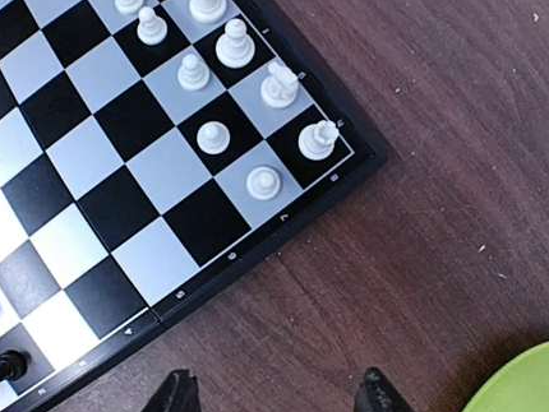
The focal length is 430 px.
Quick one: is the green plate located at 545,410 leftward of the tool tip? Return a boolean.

false

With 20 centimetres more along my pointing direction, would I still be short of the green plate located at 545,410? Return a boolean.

false

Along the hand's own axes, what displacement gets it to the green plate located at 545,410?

right by 18.2 centimetres / down by 15.3 centimetres / forward by 6.7 centimetres

